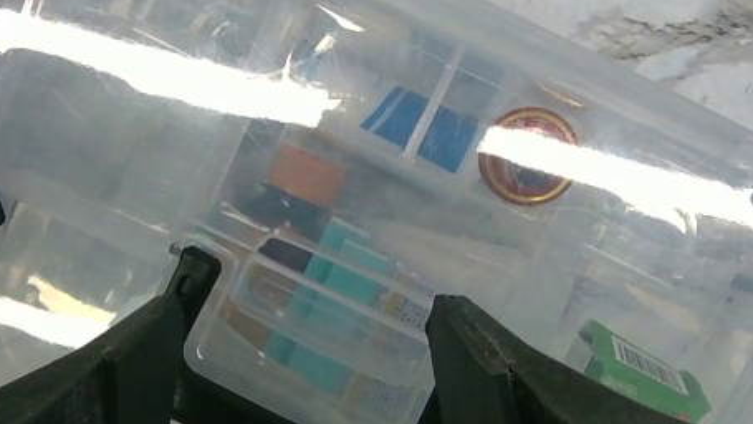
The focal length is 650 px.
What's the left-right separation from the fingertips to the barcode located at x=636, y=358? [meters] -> Right by 0.080 meters
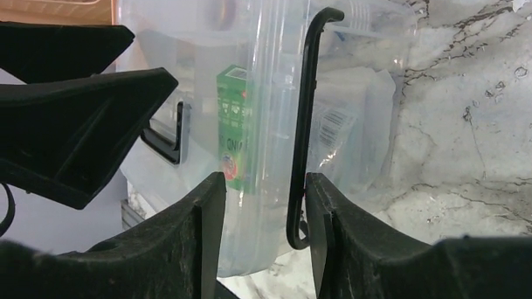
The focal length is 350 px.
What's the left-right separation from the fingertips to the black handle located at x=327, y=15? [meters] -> Right by 0.028 meters
